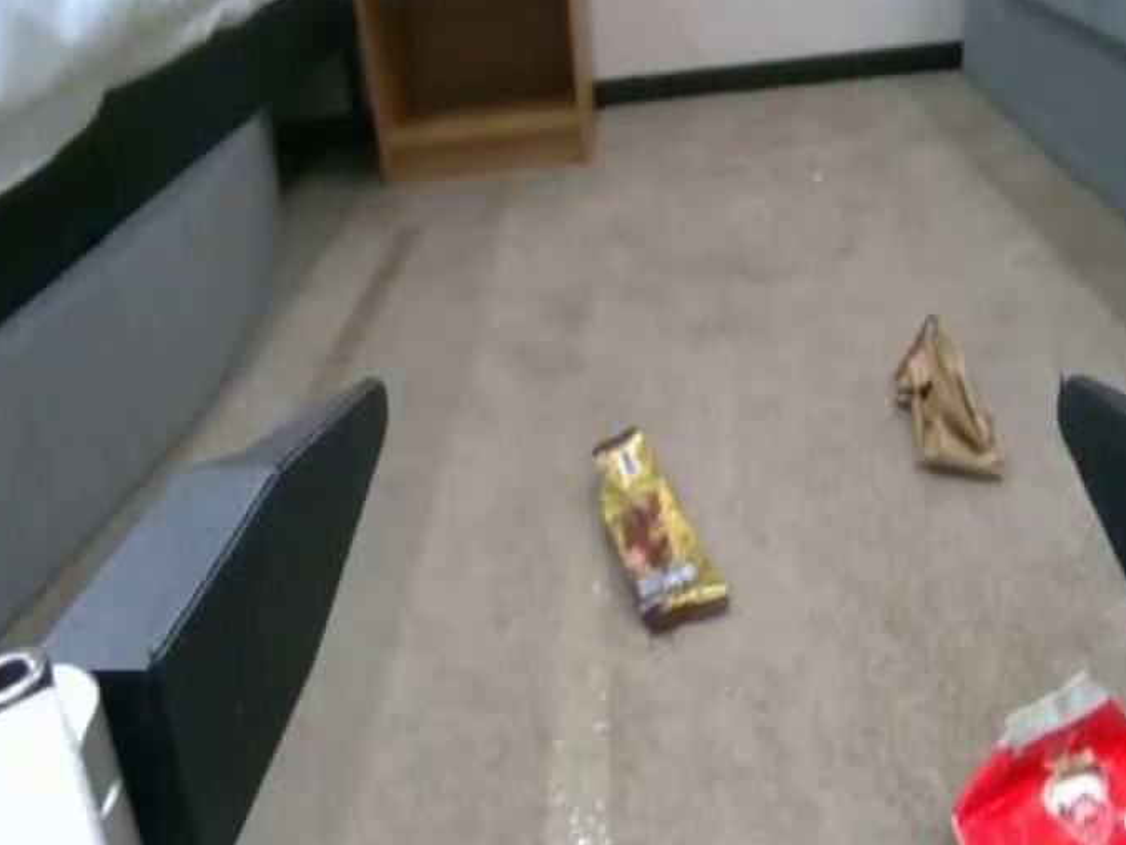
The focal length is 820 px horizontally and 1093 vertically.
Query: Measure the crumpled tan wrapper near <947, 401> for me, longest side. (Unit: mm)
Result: 143 millimetres or so.
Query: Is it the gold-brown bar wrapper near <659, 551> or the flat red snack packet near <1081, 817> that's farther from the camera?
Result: That's the gold-brown bar wrapper.
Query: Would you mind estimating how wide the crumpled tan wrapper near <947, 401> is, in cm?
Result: Something like 6.3 centimetres.
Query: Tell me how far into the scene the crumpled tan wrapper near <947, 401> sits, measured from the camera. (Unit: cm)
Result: Around 78.8 centimetres.
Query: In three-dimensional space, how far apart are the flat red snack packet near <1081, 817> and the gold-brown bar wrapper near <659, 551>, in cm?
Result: I'd say 34.4 centimetres.
